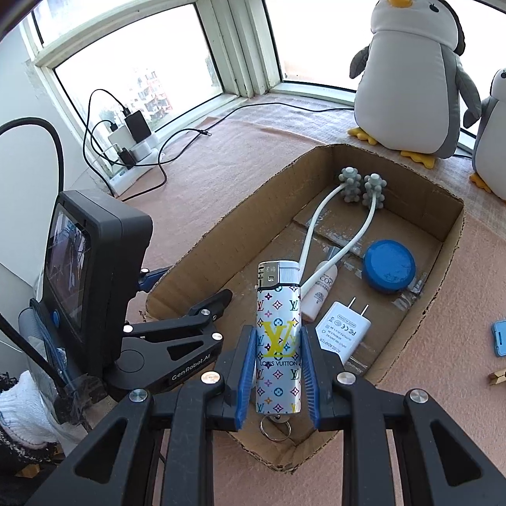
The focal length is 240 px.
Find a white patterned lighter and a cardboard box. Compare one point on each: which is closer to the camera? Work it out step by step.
White patterned lighter: pixel (277, 390), depth ≈ 10.4 cm
Cardboard box: pixel (422, 216), depth ≈ 21.5 cm
Depths: 10.4 < 21.5
Closer: white patterned lighter
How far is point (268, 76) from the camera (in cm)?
46.7
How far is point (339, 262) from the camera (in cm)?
22.6
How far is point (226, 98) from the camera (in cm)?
50.4
